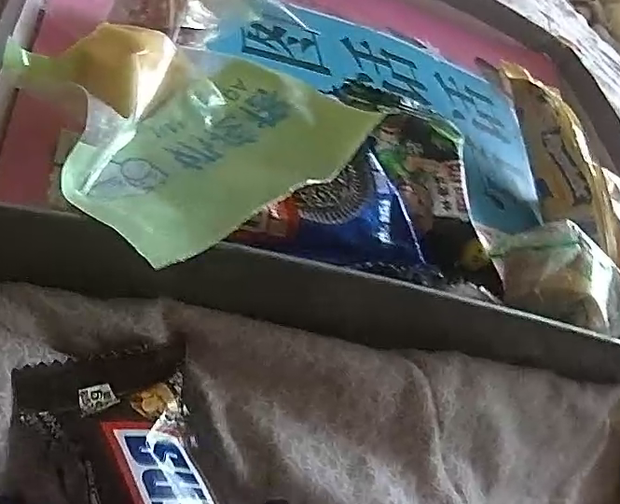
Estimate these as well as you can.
Question: Please tell me the depth of the spot at pixel [521, 477] as seen from the camera. Answer in a sentence.
Answer: Looking through the camera, the spot at pixel [521, 477] is about 16.0 cm away.

Question: I need to know if the spot at pixel [184, 431] is closer than 20 cm to the camera. Reply YES or NO.
Answer: YES.

Question: Can you tell how far the spot at pixel [63, 456] is from the camera? Answer in a sentence.
Answer: The camera is separated from the spot at pixel [63, 456] by 9.8 cm.

Question: How far back from the lens is the spot at pixel [273, 460]? Answer in a sentence.
Answer: The z-distance from the camera to the spot at pixel [273, 460] is 12.3 cm.

Question: What's the 3D distance the spot at pixel [560, 363] to the spot at pixel [63, 456]? Answer in a sentence.
Answer: The straight-line distance between the spot at pixel [560, 363] and the spot at pixel [63, 456] is 15.0 cm.

Question: How far from the camera would you say the spot at pixel [560, 363] is? Answer in a sentence.
Answer: Measured from the camera, the spot at pixel [560, 363] is 17.3 cm away.

